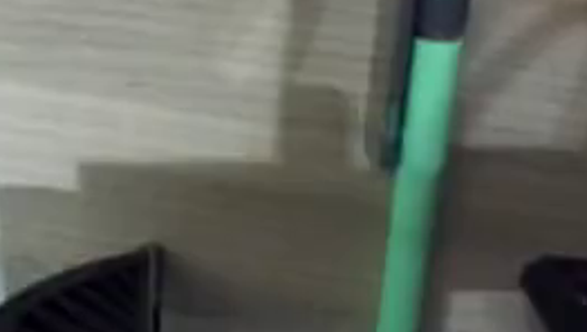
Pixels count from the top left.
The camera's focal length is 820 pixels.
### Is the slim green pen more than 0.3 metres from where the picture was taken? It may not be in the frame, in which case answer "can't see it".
no

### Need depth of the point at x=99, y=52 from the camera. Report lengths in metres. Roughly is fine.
0.19 metres

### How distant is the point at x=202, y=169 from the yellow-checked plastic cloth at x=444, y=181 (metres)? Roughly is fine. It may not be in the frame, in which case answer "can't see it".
can't see it

